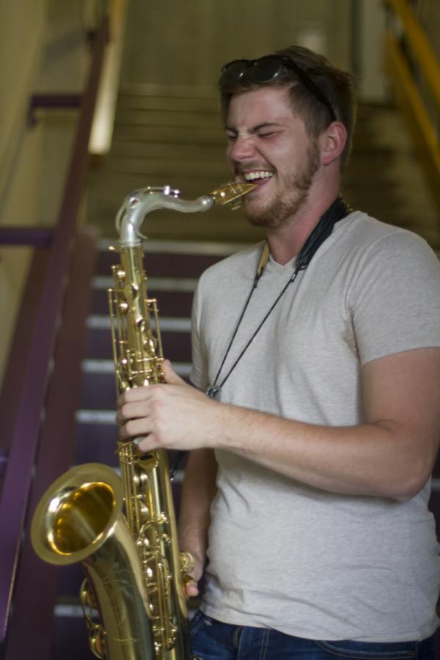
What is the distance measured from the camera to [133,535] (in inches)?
74.1

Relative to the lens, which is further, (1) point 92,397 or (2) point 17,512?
(1) point 92,397

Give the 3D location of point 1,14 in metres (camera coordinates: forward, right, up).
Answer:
(4.40, -1.05, 1.51)

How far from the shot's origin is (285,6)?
1027 centimetres

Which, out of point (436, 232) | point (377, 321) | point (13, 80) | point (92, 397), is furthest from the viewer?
point (436, 232)

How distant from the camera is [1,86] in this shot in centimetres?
442

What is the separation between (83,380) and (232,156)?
6.86 feet

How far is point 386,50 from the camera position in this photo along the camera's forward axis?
26.0ft

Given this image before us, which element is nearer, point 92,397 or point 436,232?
point 92,397

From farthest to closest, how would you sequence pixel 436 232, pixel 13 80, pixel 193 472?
1. pixel 436 232
2. pixel 13 80
3. pixel 193 472

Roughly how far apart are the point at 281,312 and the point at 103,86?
210 inches

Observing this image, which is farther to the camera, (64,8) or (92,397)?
(64,8)

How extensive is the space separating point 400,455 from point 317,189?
713mm

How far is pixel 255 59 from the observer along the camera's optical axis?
2.12 meters

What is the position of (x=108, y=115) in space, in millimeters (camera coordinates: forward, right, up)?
(6914, -843, 1616)

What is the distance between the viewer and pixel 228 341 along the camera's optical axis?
2.12m

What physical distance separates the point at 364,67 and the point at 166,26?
2.21 m

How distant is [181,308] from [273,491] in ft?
9.21

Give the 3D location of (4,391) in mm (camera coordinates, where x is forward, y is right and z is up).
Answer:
(3857, -905, -257)

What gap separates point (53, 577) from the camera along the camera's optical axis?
2807mm

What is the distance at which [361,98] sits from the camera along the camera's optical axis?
8289 millimetres

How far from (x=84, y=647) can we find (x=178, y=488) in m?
0.82

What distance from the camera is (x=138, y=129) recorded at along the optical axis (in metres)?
7.36
